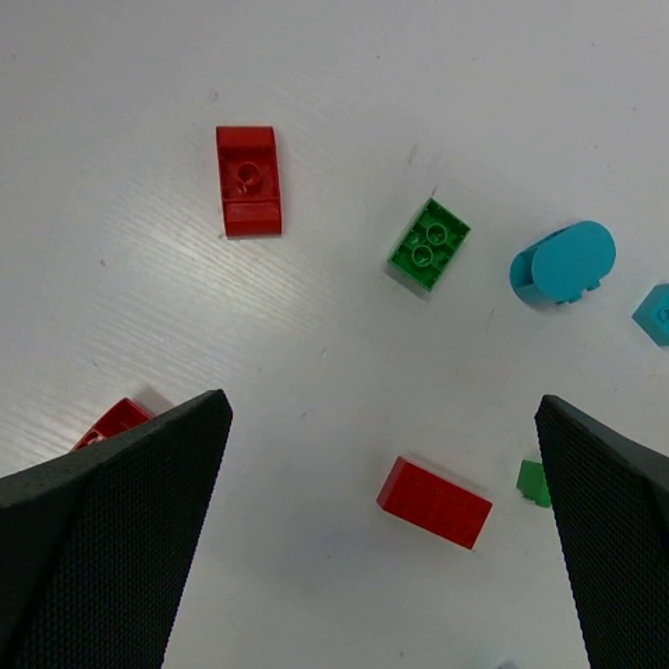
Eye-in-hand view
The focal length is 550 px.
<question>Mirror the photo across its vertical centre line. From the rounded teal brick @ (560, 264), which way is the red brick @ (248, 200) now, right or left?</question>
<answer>right</answer>
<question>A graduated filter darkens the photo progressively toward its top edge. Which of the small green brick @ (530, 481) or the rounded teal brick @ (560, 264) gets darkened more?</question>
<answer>the rounded teal brick</answer>
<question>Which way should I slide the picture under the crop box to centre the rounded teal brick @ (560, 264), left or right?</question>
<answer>left</answer>
